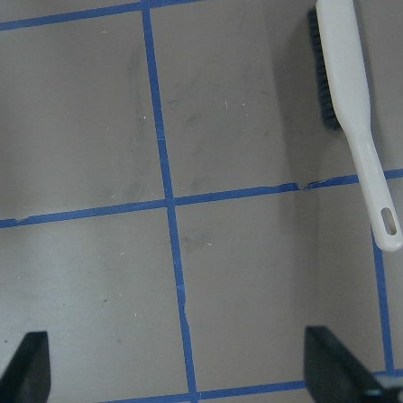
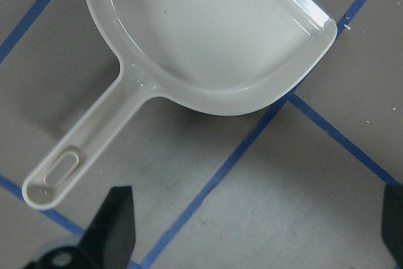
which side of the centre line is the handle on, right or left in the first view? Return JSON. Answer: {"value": "right"}
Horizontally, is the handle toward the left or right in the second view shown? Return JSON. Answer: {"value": "left"}
